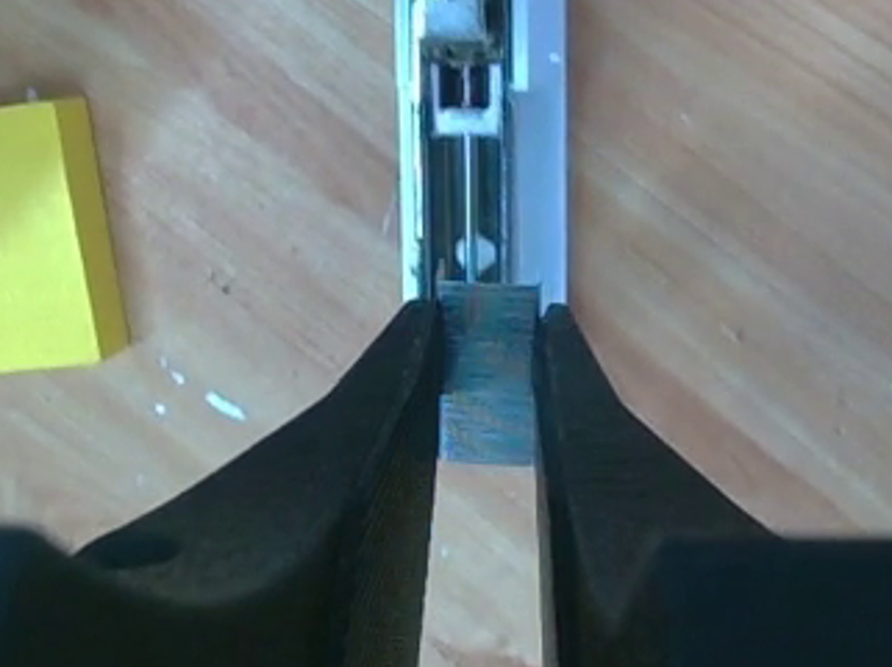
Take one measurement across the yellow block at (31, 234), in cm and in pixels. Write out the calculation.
True span ≈ 5.0 cm
Opposite edges: (8, 105), (55, 368)
Span in the image = sqrt((55 - 8)^2 + (368 - 105)^2) = 267 px
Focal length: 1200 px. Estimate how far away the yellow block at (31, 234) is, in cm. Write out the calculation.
Depth = focal length * true span / span in the image = 1200 * 5.0 / 267 = 22.5 cm
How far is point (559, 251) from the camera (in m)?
0.21
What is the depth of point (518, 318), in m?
0.14
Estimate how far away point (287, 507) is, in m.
0.08
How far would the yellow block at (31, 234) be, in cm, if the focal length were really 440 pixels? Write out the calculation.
Depth = focal length * true span / span in the image = 440 * 5.0 / 267 = 8.2 cm
